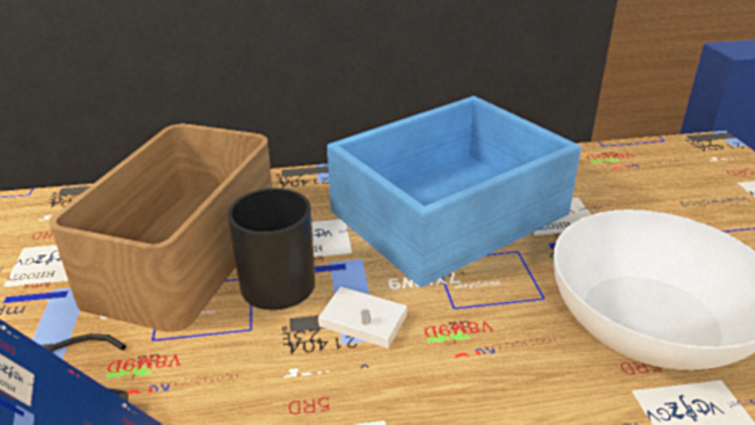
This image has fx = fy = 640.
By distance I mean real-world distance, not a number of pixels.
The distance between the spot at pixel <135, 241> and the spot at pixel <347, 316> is 18.5 cm.
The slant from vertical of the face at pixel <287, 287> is 1 degree.
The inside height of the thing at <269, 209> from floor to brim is 7.6 cm.
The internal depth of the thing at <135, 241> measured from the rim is 8.5 cm.
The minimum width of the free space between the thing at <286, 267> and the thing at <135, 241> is 1.4 cm.
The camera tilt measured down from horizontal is 34 degrees.
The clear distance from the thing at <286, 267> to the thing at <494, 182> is 6.9 cm.
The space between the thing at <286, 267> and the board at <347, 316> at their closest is 2.6 cm.
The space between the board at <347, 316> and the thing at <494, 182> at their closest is 3.9 cm.
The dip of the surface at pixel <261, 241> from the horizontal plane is 89 degrees.
